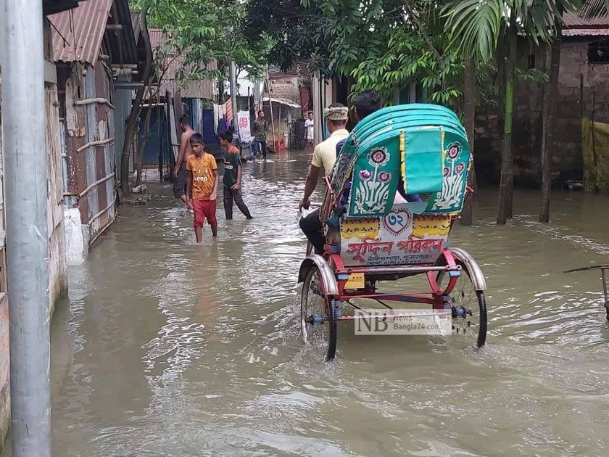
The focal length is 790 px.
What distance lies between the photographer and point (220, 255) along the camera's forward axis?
10107 mm

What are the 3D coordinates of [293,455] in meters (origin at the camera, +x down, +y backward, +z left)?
(1.24, -4.32, 0.06)

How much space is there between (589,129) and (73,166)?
11.6 metres

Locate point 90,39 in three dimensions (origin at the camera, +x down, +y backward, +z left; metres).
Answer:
(-2.23, -9.38, 2.52)

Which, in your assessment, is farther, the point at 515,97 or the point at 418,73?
the point at 515,97

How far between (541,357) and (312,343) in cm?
172

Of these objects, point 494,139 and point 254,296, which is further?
point 494,139

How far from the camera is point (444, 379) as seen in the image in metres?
5.38

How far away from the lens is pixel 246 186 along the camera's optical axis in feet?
62.6

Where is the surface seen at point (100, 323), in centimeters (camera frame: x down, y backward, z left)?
(83, -694, 178)

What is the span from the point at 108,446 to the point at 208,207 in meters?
6.56

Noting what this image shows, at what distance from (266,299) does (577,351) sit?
302 cm

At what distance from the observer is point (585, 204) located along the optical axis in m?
14.8

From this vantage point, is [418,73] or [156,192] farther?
[156,192]

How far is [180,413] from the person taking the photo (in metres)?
4.88

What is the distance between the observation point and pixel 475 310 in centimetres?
722

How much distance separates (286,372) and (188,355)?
2.87 ft

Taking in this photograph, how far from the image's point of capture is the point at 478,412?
4.79 m

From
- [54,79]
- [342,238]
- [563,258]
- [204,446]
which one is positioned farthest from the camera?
[563,258]

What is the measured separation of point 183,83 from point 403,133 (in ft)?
42.9

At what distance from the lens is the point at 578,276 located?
859 centimetres

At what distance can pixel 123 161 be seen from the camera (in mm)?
15481

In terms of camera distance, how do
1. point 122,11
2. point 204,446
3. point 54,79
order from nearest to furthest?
point 204,446 → point 54,79 → point 122,11
